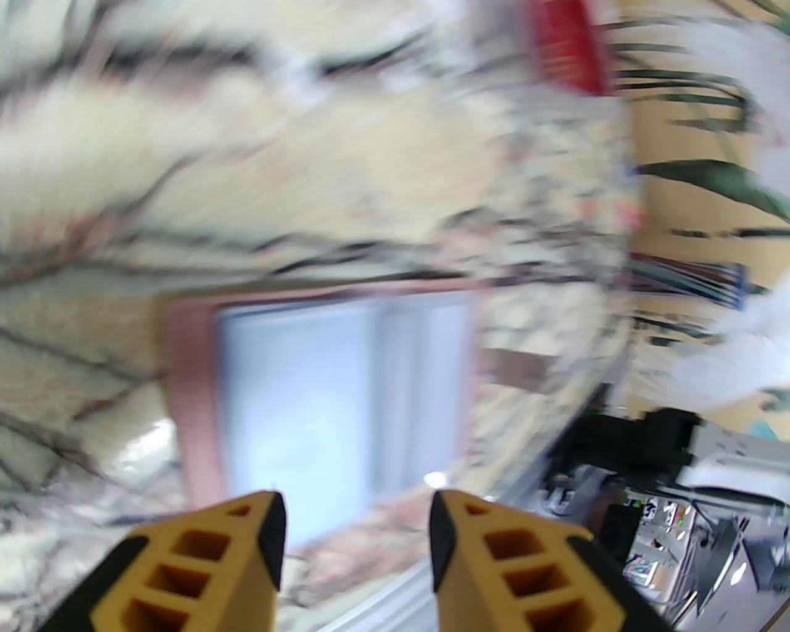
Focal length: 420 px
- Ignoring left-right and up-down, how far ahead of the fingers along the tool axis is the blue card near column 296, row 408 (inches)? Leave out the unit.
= 1.9
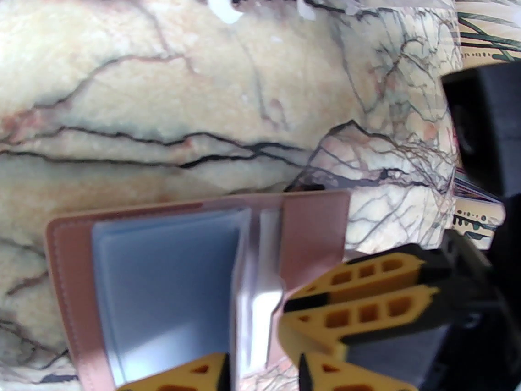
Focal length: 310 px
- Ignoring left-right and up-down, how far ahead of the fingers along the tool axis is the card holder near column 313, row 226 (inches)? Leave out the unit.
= 3.1
